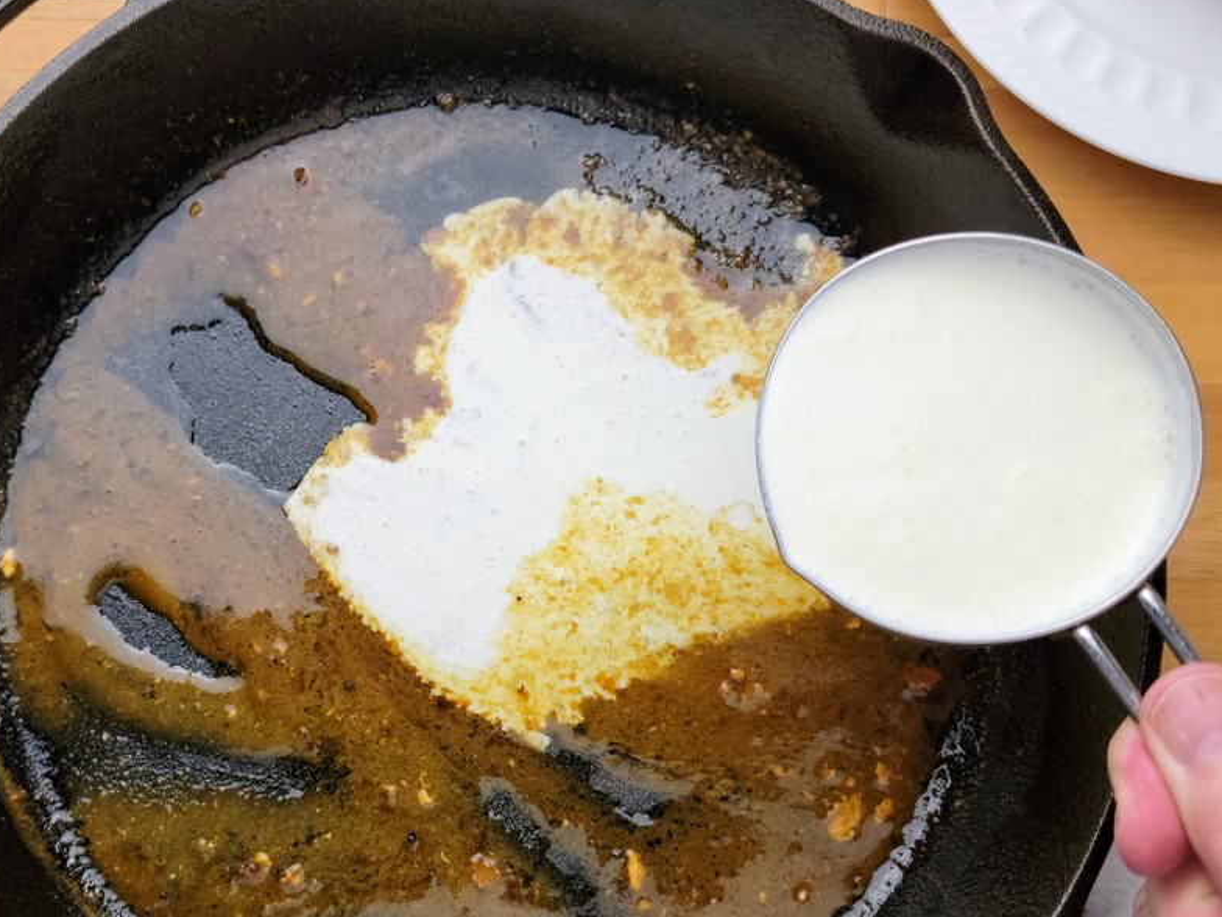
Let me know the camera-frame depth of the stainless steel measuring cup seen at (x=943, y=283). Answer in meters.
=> 0.435 m.
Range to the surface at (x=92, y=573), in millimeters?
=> 501 mm.
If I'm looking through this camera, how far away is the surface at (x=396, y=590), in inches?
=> 19.4 in.
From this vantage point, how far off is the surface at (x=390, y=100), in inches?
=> 20.0 in.
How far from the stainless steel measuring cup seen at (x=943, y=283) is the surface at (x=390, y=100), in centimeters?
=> 15.0 cm.
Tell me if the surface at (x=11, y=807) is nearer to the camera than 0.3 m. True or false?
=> False.
